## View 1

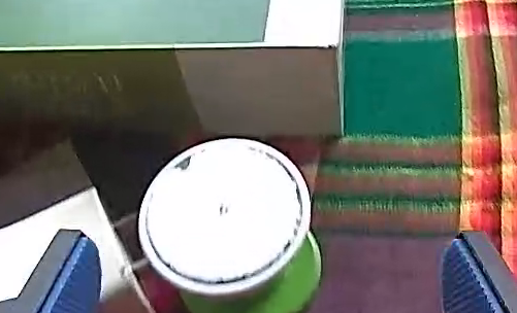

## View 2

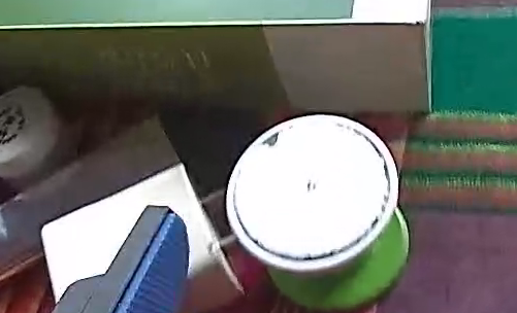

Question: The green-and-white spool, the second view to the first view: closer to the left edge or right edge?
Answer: left edge

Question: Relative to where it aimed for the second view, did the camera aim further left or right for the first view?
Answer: right

